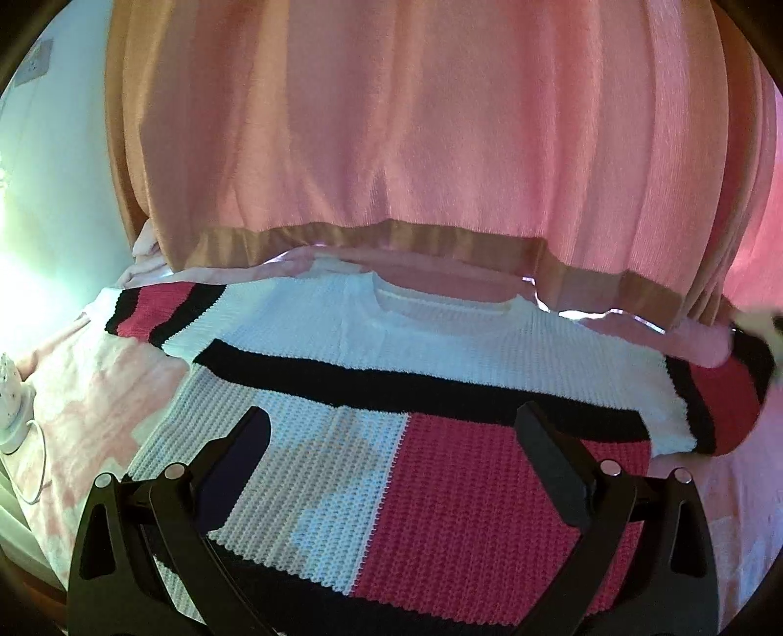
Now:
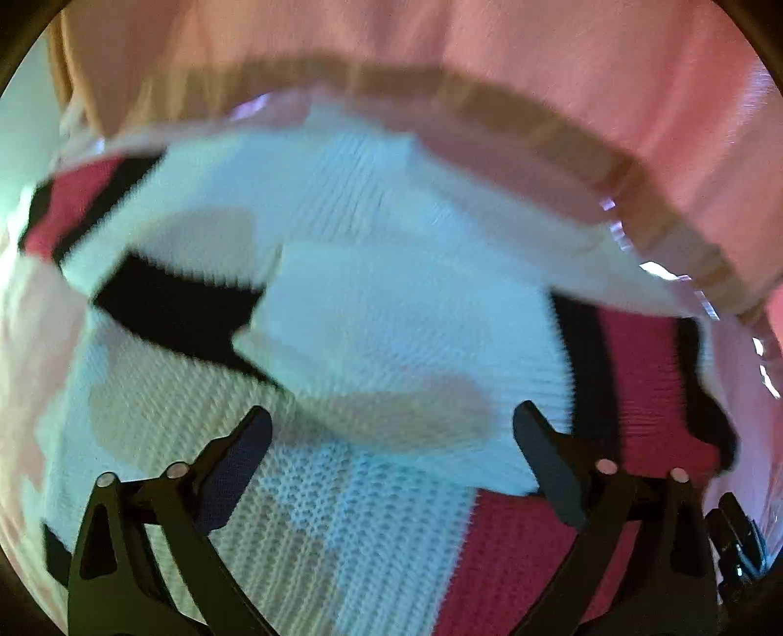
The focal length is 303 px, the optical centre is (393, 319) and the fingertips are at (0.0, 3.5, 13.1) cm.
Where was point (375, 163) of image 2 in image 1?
[351, 294]
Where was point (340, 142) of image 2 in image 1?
[331, 282]
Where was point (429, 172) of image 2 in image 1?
[384, 296]
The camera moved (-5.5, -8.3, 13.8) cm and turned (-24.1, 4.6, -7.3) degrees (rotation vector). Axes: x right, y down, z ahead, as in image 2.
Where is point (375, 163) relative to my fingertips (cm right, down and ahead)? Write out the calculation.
Match in image 1: (351, 294)
Lens distortion: large, but it mostly cancels out here
Corrected for the turn = (351, 294) rotated by (24.1, -4.6, 7.3) degrees = (331, 143)
Disparity in x = 331 - 375 = -44 px
Pixels from centre = 331 - 393 = -62 px
Depth = (focal length · move right - pixels from centre · move ahead) / disparity = (303 · (-5.5) - (-62) · 13.8) / (-44) = (-1666.5 - (-855.6)) / (-44) = -810.9 / (-44) = 18.4 cm
Right of the camera ≈ -1.2 cm
Down from the camera ≈ -10.4 cm
Offset = (right, down, depth) - fingertips = (-1.2, -10.4, 18.4) - (0.0, 3.5, 13.1) = (-1.2, -13.9, 5.3) cm
Between the fingers? no
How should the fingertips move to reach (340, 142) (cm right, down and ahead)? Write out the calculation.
Match in image 1: (331, 282)
Lens distortion: too large to triangulate
Depth ≈ 19.3 cm
Right of the camera ≈ -3.9 cm
Down from the camera ≈ -13.1 cm
Offset = (right, down, depth) - fingertips = (-3.9, -13.1, 19.3) - (0.0, 3.5, 13.1) = (-3.9, -16.6, 6.2) cm
Between the fingers? no
